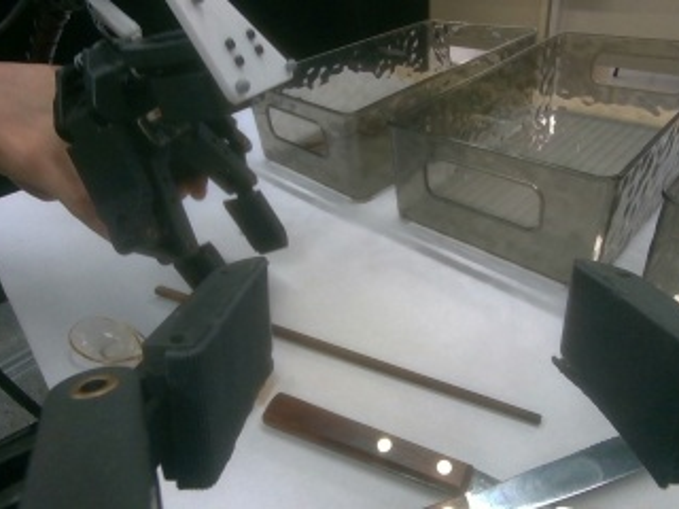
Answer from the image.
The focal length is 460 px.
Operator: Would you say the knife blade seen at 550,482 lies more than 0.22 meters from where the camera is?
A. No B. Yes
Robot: A
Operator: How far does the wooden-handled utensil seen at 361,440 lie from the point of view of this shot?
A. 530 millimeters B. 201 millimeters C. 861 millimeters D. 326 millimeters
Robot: B
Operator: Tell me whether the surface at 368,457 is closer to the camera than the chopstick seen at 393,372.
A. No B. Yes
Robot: B
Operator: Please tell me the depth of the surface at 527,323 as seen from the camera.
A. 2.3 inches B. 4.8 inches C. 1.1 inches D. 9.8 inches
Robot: D
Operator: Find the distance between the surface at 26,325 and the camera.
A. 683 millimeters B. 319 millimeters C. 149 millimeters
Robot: B
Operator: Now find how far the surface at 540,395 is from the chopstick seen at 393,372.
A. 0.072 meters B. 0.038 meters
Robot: A
